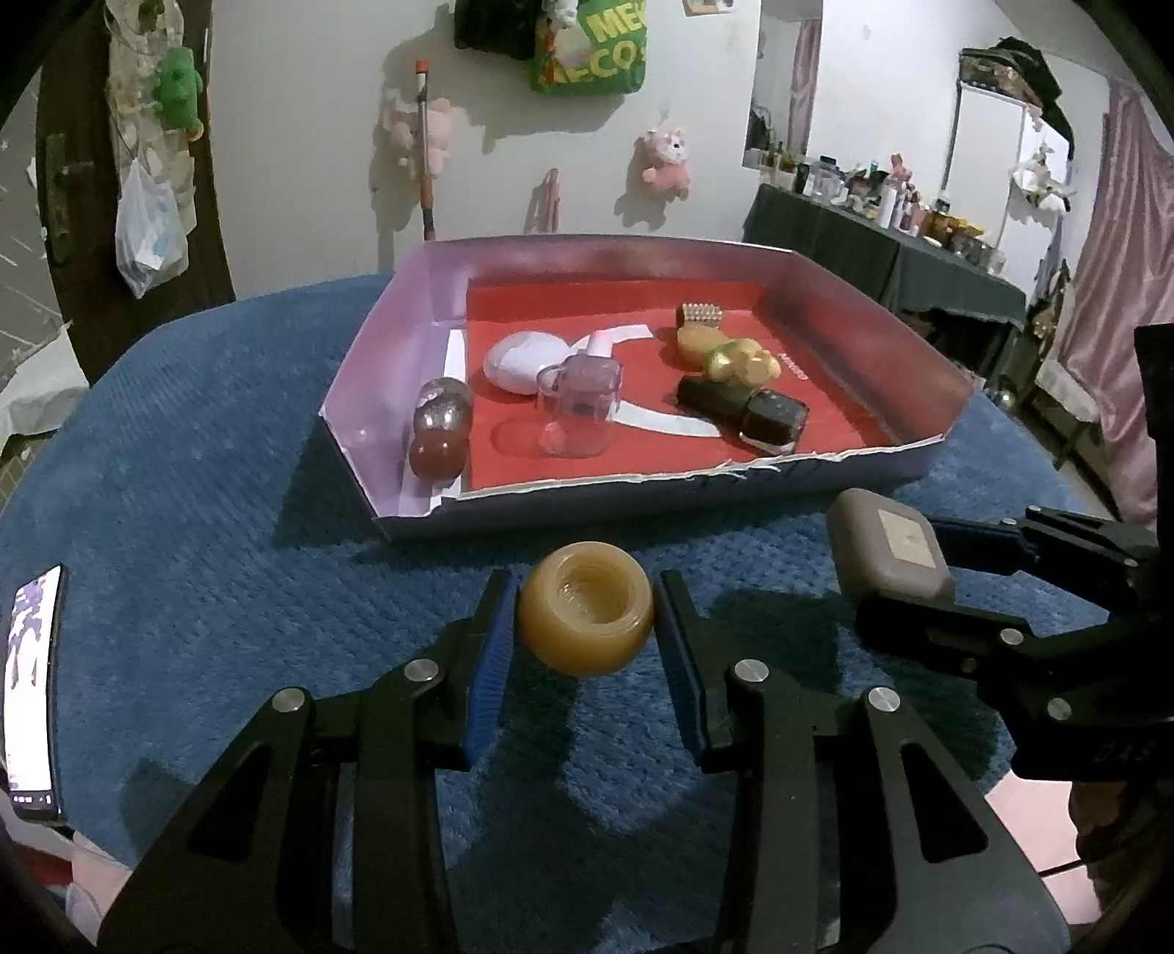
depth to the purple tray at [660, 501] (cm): 17.9
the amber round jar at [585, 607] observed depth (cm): 11.0
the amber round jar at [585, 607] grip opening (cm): 3.4
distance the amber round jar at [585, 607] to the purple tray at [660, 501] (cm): 7.8
